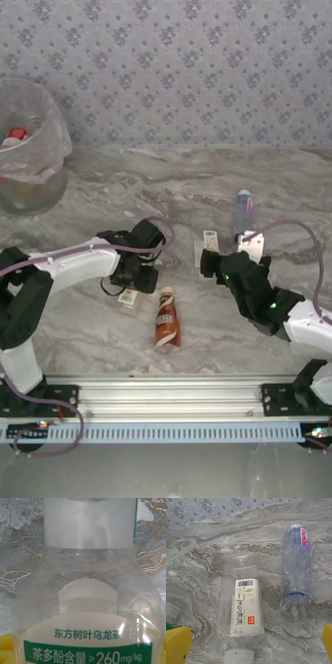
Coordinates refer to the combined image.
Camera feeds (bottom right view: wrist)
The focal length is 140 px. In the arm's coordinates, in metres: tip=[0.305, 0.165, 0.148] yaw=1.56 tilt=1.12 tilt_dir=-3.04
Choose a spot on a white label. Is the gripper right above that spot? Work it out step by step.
White label: pixel (242, 608)
Spot straight below the gripper: (278, 659)
Error right in the picture ~ -0.039 m
Error up in the picture ~ 0.061 m
Picture right, in the arm's axes = (cos(yaw), sin(yaw)) = (cos(1.56), sin(1.56)) = (0.011, 1.000)
Picture up, in the arm's axes = (-sin(yaw), cos(yaw)) = (-1.000, 0.011)
Move = error right * picture right + error up * picture up = -0.039 * (0.011, 1.000) + 0.061 * (-1.000, 0.011) = (-0.061, -0.038) m
New position = tip + move = (0.305, 0.165) + (-0.061, -0.038) = (0.244, 0.127) m
Length of the move = sqrt((-0.061)**2 + (-0.038)**2) = 0.072 m
Lined up (within 0.02 m)? 0.072 >= 0.02, so no
